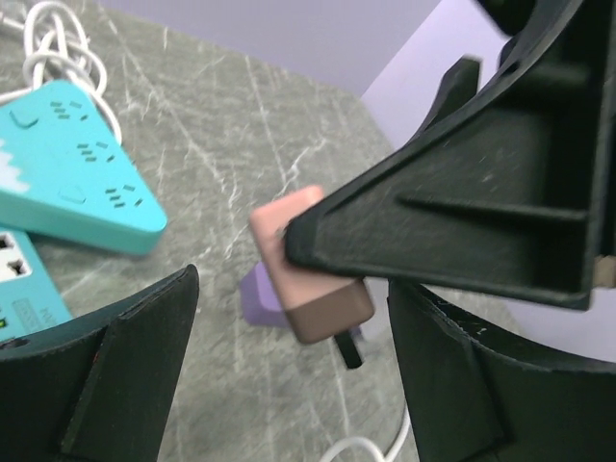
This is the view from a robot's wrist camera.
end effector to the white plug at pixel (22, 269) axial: 4.3 centimetres
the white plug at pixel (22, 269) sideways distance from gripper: 16.6 centimetres left
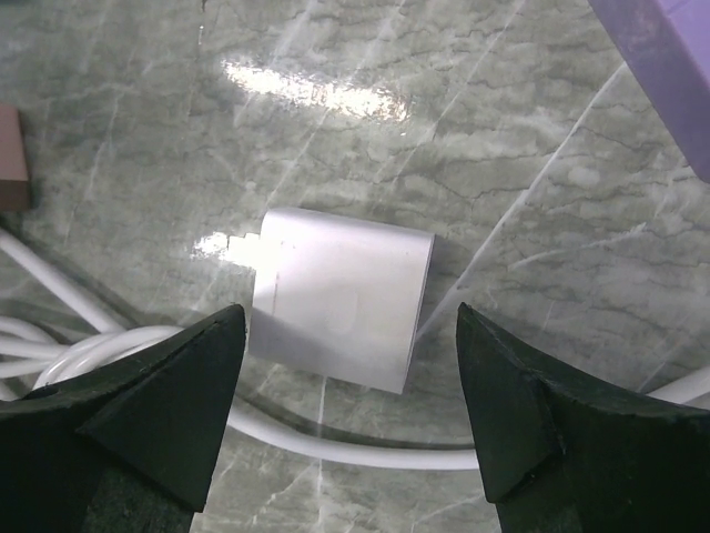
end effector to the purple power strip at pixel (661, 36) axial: 4.3 centimetres
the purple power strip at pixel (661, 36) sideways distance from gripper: 8.7 centimetres right
